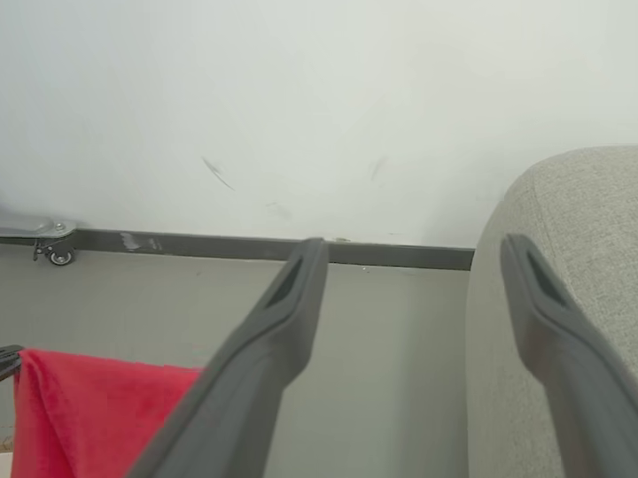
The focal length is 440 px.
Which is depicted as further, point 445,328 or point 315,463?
point 445,328

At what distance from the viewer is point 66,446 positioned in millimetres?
278

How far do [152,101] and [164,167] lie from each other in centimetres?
11.4

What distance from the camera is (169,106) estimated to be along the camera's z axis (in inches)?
27.69

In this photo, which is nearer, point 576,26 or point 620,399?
point 620,399

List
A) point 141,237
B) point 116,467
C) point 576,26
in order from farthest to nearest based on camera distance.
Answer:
point 141,237, point 576,26, point 116,467

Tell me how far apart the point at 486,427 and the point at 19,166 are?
34.79 inches

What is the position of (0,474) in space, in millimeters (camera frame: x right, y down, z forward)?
(-282, 211, 428)

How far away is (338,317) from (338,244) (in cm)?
14.0

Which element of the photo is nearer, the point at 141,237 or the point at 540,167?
the point at 540,167

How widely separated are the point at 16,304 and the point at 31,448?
2.145ft

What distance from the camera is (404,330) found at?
2.169ft

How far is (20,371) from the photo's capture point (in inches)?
10.71

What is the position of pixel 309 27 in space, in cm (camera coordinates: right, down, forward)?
(-1.2, -27.7, 57.9)

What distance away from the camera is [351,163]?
0.686 metres

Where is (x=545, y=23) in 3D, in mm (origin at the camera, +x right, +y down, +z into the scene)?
(276, -267, 498)

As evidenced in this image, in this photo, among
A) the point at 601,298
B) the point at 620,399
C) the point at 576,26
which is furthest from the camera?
the point at 576,26

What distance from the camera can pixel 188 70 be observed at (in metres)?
0.661

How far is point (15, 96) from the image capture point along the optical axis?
2.492 ft

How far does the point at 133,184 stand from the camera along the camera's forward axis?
2.670 ft

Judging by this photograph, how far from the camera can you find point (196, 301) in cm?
77.3

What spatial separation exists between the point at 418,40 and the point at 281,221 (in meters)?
0.380

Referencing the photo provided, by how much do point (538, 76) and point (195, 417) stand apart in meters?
0.606
